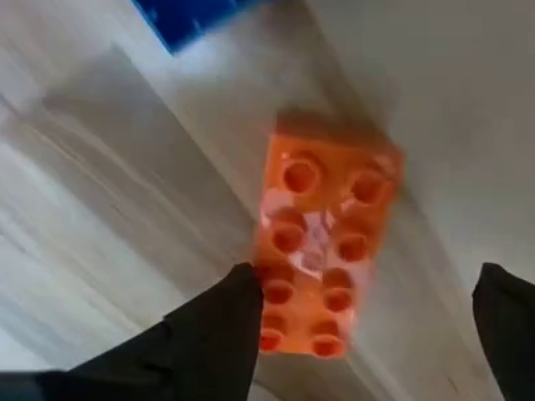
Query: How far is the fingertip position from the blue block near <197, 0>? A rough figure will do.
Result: About 0.07 m
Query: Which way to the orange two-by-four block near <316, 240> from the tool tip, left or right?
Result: Left
